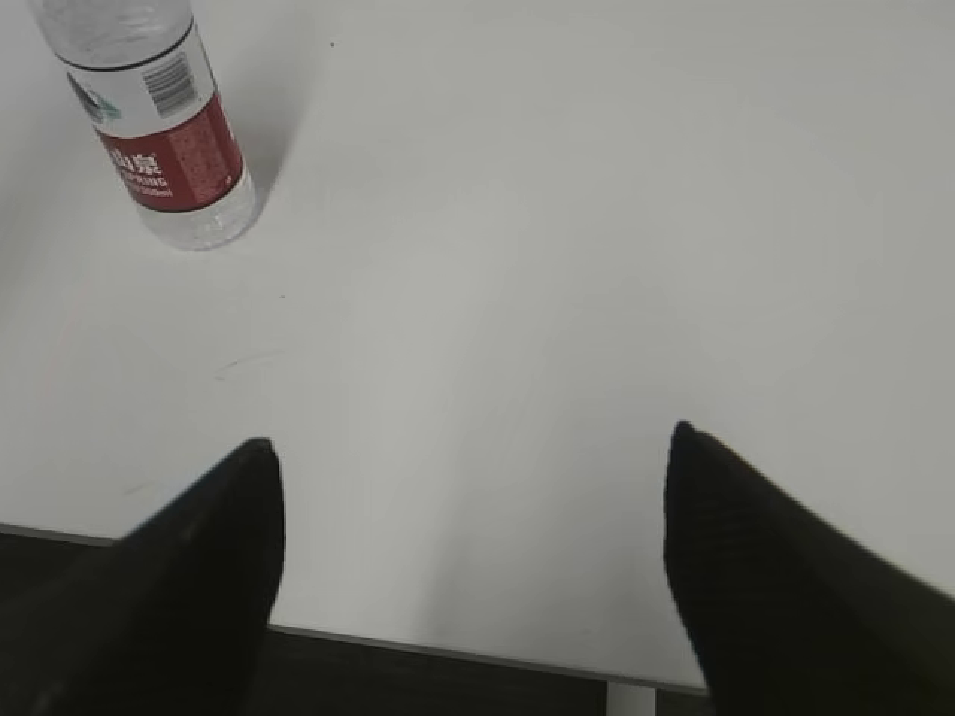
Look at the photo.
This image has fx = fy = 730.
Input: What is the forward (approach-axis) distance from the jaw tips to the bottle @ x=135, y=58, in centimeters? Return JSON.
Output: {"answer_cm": 23.8}
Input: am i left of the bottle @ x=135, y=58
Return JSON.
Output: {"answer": false}
